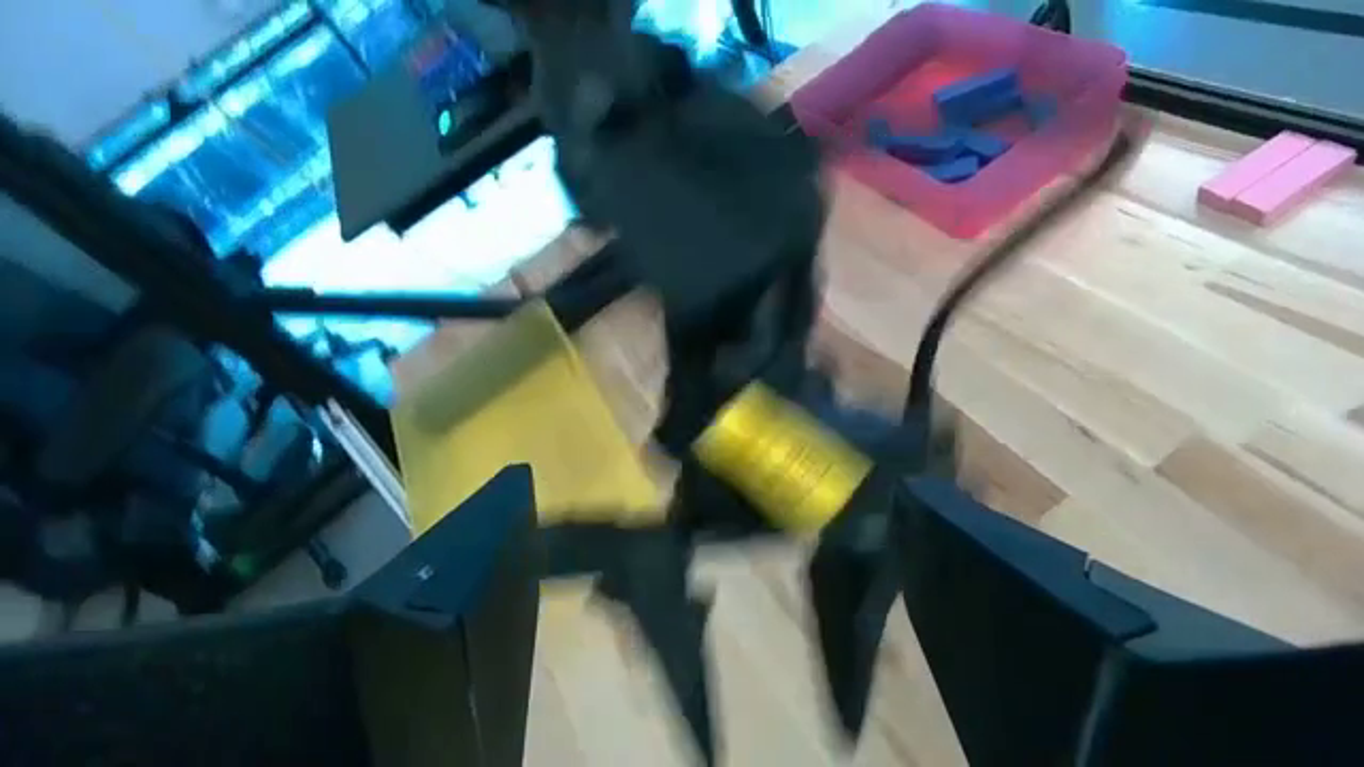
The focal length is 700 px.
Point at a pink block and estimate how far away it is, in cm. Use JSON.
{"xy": [1271, 156], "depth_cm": 49.4}
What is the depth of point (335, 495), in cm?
72.4
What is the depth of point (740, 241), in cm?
18.2
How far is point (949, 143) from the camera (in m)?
0.63
